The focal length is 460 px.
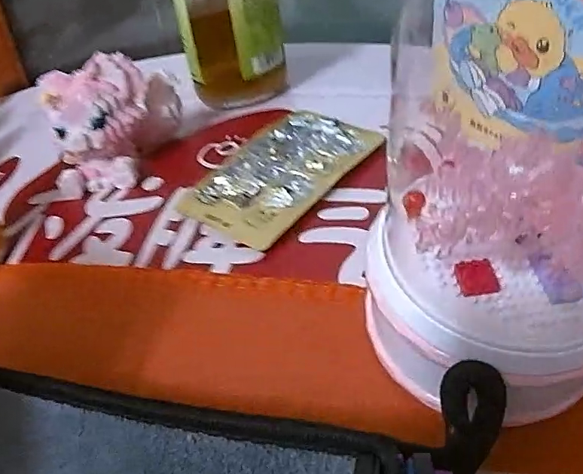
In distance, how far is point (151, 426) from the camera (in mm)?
155

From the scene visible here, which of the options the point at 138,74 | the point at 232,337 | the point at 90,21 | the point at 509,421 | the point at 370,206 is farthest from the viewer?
the point at 90,21

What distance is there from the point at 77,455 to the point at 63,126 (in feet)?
0.668

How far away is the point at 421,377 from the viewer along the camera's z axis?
0.149 meters

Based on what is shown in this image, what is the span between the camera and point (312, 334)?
0.189m

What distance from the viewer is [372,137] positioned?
0.279 meters

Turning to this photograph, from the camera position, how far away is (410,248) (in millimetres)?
146

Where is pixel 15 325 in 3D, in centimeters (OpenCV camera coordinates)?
(-16.0, 3.8, 22.6)

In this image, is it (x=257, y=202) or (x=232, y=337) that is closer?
(x=232, y=337)

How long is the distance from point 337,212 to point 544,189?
14.0 centimetres

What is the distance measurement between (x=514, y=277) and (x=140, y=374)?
15.5 centimetres

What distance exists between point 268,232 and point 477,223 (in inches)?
4.85

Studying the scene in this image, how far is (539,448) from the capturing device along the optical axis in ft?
0.441

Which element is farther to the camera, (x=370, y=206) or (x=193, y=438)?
(x=370, y=206)

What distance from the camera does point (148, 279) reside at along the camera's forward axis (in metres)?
0.228

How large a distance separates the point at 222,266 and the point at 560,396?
162 millimetres

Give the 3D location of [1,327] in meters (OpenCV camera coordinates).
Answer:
(-0.172, 0.039, 0.228)

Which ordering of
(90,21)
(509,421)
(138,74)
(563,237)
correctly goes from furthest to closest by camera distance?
(90,21) > (138,74) > (509,421) > (563,237)

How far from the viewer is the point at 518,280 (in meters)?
0.132

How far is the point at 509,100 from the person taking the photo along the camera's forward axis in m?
0.099

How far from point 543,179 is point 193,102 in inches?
12.10

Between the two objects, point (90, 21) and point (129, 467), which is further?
point (90, 21)

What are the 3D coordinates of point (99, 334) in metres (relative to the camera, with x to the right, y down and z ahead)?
(-0.095, 0.042, 0.209)
